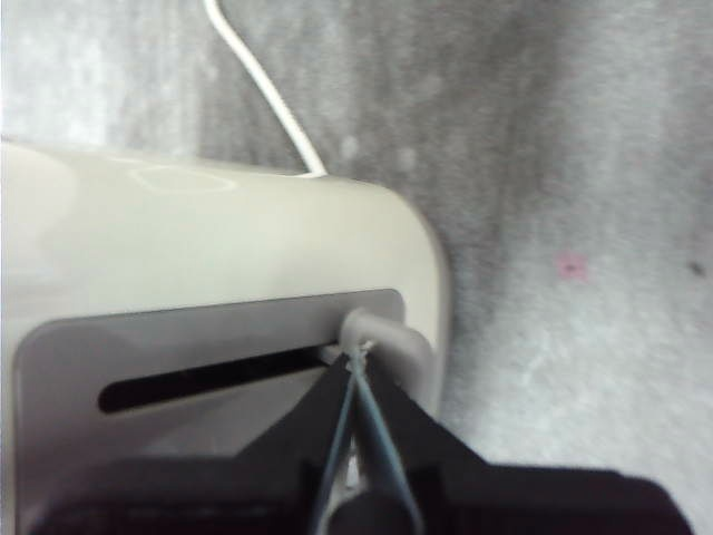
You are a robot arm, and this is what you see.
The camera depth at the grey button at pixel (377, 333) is 5.5 inches.
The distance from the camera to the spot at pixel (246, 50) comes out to 11.6 inches.
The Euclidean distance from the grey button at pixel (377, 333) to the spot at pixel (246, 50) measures 8.8 inches.
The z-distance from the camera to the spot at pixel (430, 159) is 8.2 inches.
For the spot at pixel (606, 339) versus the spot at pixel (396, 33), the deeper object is the spot at pixel (396, 33).
